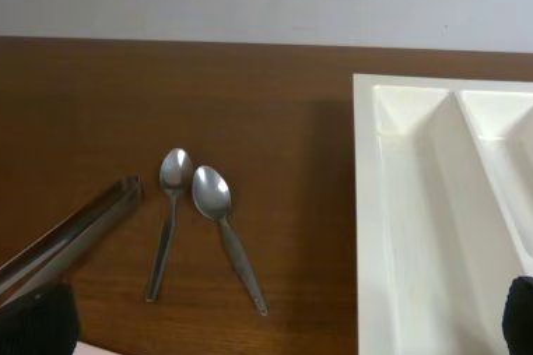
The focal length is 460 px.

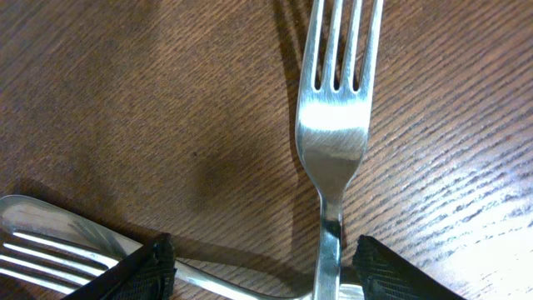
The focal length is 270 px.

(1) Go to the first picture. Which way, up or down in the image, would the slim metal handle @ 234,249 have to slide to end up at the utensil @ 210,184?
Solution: up
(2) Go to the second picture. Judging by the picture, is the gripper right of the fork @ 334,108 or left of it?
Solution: left
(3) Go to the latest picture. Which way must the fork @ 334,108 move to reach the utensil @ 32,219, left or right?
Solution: left
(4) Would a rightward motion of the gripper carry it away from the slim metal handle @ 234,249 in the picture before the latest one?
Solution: yes
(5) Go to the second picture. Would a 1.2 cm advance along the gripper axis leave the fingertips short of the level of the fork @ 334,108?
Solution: yes
